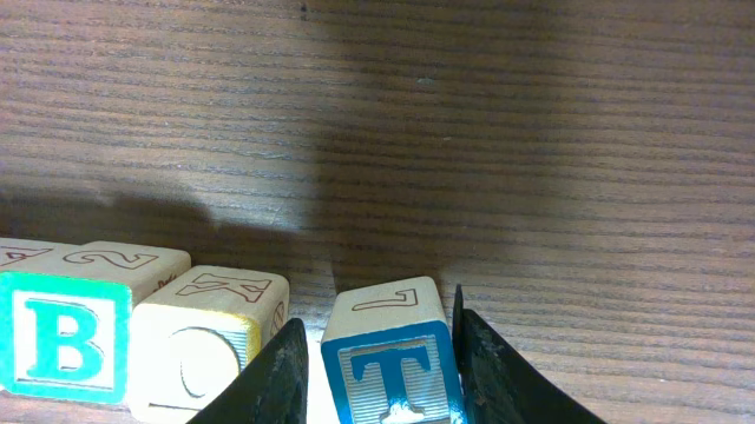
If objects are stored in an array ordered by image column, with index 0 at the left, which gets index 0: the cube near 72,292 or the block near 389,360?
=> the cube
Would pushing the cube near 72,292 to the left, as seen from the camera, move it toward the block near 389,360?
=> no
